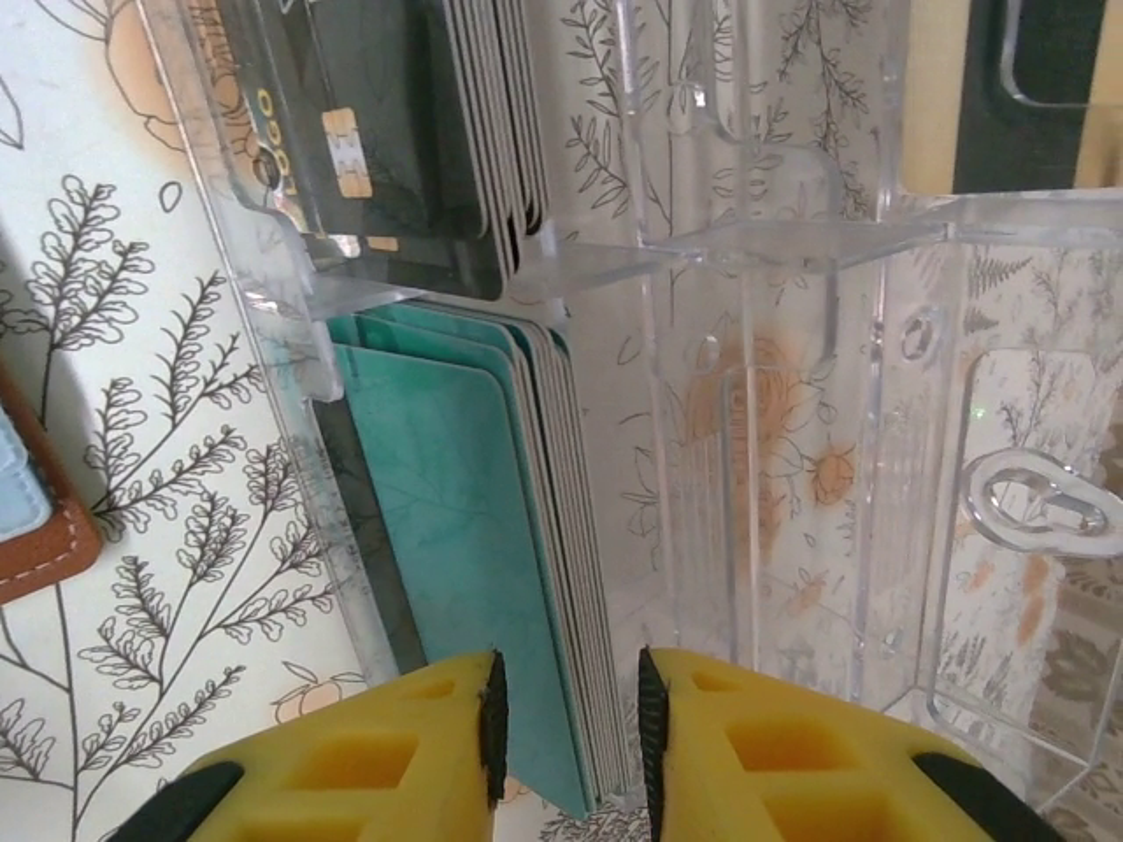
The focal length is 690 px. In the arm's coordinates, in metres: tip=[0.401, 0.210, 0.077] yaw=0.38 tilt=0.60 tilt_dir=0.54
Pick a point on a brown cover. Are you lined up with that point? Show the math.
Brown cover: at (37, 560)
Where the gripper would land if lowered vertically: (541, 648)
Gap right in the picture ≈ -0.059 m
Gap up in the picture ≈ 0.011 m
Picture right, in the arm's axes = (cos(yaw), sin(yaw)) = (cos(0.38), sin(0.38)) = (0.929, 0.371)
Picture up, in the arm's axes = (-sin(yaw), cos(yaw)) = (-0.371, 0.929)
Move = gap right * picture right + gap up * picture up = -0.059 * (0.929, 0.371) + 0.011 * (-0.371, 0.929) = (-0.059, -0.012) m
New position = tip + move = (0.401, 0.210) + (-0.059, -0.012) = (0.342, 0.198) m
Length of the move = sqrt((-0.059)^2 + (-0.012)^2) = 0.060 m
Lined up (within 0.02 m)? 0.060 >= 0.02, so no
